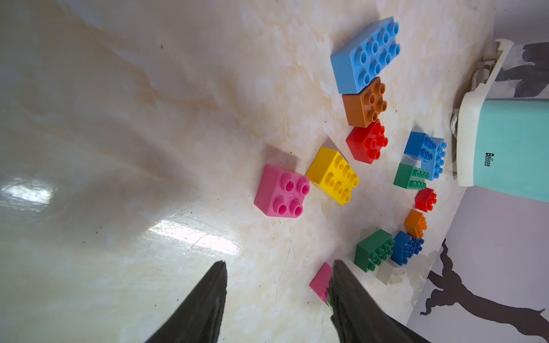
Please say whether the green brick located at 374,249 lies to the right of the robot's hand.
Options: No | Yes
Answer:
Yes
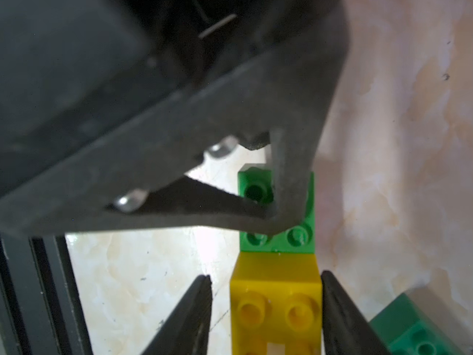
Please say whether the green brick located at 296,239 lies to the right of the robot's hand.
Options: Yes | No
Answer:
Yes
